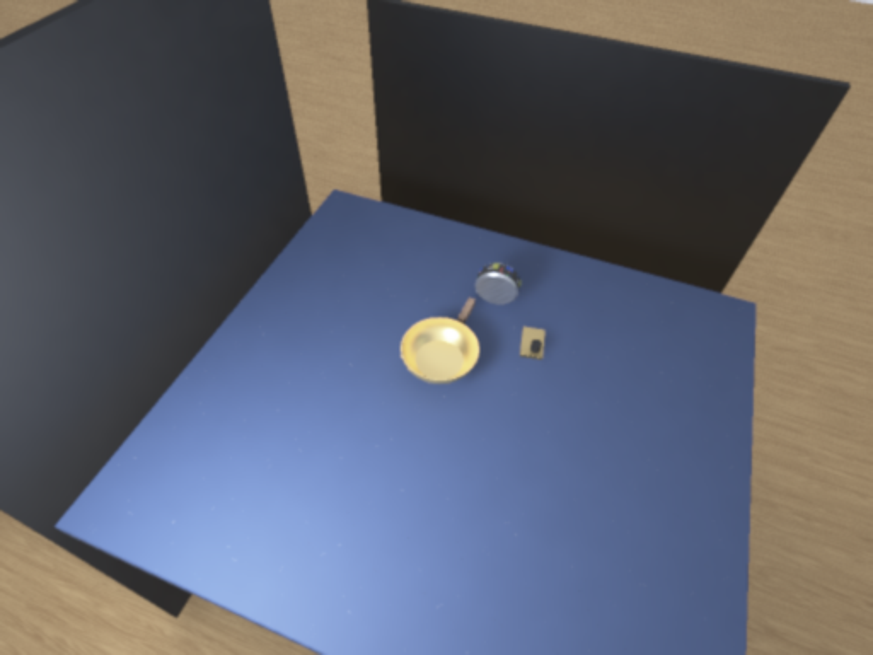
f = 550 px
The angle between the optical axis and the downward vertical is 39 degrees.
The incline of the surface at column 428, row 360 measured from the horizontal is 0 degrees.
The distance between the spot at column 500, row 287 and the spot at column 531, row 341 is 0.12 m.
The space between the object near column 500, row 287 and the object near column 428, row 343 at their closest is 0.10 m.
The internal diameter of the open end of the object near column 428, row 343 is 0.13 m.
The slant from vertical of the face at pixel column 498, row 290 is 0 degrees.
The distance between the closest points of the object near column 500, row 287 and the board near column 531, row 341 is 0.06 m.
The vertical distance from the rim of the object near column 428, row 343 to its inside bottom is 0.04 m.
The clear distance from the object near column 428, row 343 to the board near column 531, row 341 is 0.09 m.
